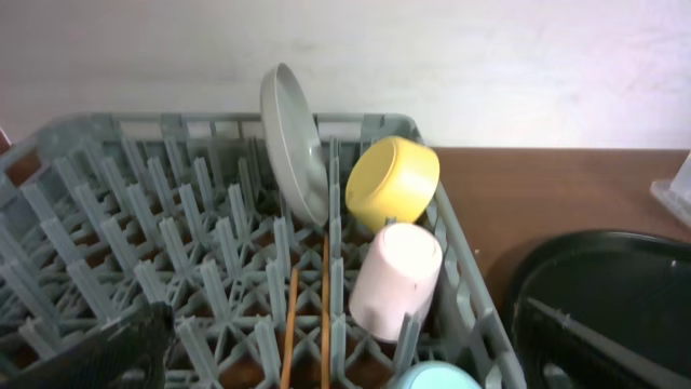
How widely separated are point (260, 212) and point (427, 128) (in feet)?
1.07

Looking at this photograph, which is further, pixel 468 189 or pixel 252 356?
pixel 468 189

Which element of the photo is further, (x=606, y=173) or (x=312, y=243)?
(x=606, y=173)

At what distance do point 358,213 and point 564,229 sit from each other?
0.29m

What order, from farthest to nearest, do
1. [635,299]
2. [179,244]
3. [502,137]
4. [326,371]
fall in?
[502,137]
[635,299]
[179,244]
[326,371]

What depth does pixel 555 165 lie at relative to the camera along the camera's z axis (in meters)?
0.59

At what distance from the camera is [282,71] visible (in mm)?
396

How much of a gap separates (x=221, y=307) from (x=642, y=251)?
0.49 m

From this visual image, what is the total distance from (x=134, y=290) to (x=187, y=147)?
22.7 centimetres

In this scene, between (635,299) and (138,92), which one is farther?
(138,92)

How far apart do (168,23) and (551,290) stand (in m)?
0.61

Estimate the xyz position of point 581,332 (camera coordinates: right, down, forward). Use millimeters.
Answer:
(49, 28, 72)

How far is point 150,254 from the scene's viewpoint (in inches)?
15.71

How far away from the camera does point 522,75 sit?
558mm

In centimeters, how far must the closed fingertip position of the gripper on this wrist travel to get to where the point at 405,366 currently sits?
21.6

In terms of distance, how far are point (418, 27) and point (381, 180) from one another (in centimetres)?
28.7

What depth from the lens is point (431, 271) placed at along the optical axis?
0.27 metres

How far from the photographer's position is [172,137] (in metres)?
0.47

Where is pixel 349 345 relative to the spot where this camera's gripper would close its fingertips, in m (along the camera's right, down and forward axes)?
(0.004, 0.103, 0.224)

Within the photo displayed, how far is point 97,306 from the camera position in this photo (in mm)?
305

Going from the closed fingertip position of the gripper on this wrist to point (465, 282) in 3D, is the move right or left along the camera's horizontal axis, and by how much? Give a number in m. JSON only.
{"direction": "right", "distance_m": 0.098}

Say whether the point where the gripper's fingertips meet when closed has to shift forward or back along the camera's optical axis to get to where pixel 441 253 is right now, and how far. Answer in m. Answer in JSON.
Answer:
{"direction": "forward", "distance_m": 0.190}

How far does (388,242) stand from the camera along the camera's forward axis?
28.6 centimetres

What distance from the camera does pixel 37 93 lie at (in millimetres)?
556

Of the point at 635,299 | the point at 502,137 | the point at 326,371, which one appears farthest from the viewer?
the point at 502,137

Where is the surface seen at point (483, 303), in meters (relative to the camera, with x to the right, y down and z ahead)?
(0.098, 0.077, 0.250)

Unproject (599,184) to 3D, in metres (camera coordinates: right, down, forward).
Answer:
(0.403, -0.018, 0.551)
